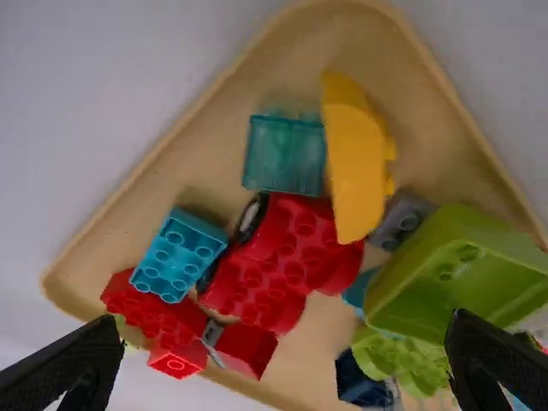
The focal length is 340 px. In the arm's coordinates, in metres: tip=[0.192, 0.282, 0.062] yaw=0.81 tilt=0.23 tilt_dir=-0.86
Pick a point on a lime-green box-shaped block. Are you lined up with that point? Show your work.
Lime-green box-shaped block: at (459, 274)
Where the gripper would land: (285, 193)
Offset right in the picture ~ 0.089 m
Offset up in the picture ~ -0.047 m
Picture right, in the arm's axes = (cos(yaw), sin(yaw)) = (cos(0.81), sin(0.81)) = (0.689, 0.724)
Picture up, in the arm's axes = (-sin(yaw), cos(yaw)) = (-0.724, 0.689)
Move = offset right * picture right + offset up * picture up = 0.089 * (0.689, 0.724) + (-0.047) * (-0.724, 0.689) = (0.095, 0.032) m
Target = tip + move = (0.192, 0.282) + (0.095, 0.032) = (0.287, 0.314) m
Length of the move = sqrt(0.095**2 + 0.032**2) = 0.100 m
Lined up (within 0.02 m)? 0.100 >= 0.02, so no
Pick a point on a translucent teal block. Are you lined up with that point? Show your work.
Translucent teal block: at (284, 155)
Where the gripper would land: (285, 193)
Offset right in the picture ~ 0.000 m
Offset up in the picture ~ 0.018 m
Picture right, in the arm's axes = (cos(yaw), sin(yaw)) = (cos(0.81), sin(0.81)) = (0.689, 0.724)
Picture up, in the arm's axes = (-sin(yaw), cos(yaw)) = (-0.724, 0.689)
Move = offset right * picture right + offset up * picture up = 0.000 * (0.689, 0.724) + 0.018 * (-0.724, 0.689) = (-0.013, 0.012) m
Target = tip + move = (0.192, 0.282) + (-0.013, 0.012) = (0.179, 0.294) m
Length of the move = sqrt((-0.013)**2 + 0.012**2) = 0.018 m
Lined up (within 0.02 m)? 0.018 < 0.02, so yes
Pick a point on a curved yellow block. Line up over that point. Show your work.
Curved yellow block: at (353, 163)
Where the gripper would land: (285, 193)
Offset right in the picture ~ 0.026 m
Offset up in the picture ~ 0.021 m
Picture right, in the arm's axes = (cos(yaw), sin(yaw)) = (cos(0.81), sin(0.81)) = (0.689, 0.724)
Picture up, in the arm's axes = (-sin(yaw), cos(yaw)) = (-0.724, 0.689)
Move = offset right * picture right + offset up * picture up = 0.026 * (0.689, 0.724) + 0.021 * (-0.724, 0.689) = (0.003, 0.033) m
Target = tip + move = (0.192, 0.282) + (0.003, 0.033) = (0.195, 0.315) m
Length of the move = sqrt(0.003**2 + 0.033**2) = 0.033 m
Lined up before moving (within 0.02 m)? 0.033 >= 0.02, so no
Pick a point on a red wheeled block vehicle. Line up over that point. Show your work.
Red wheeled block vehicle: at (282, 256)
Where the gripper would land: (285, 193)
Offset right in the picture ~ -0.001 m
Offset up in the picture ~ -0.037 m
Picture right, in the arm's axes = (cos(yaw), sin(yaw)) = (cos(0.81), sin(0.81)) = (0.689, 0.724)
Picture up, in the arm's axes = (-sin(yaw), cos(yaw)) = (-0.724, 0.689)
Move = offset right * picture right + offset up * picture up = -0.001 * (0.689, 0.724) + (-0.037) * (-0.724, 0.689) = (0.026, -0.026) m
Target = tip + move = (0.192, 0.282) + (0.026, -0.026) = (0.218, 0.256) m
Length of the move = sqrt(0.026**2 + (-0.026)**2) = 0.037 m
Lined up before moving (within 0.02 m)? 0.037 >= 0.02, so no
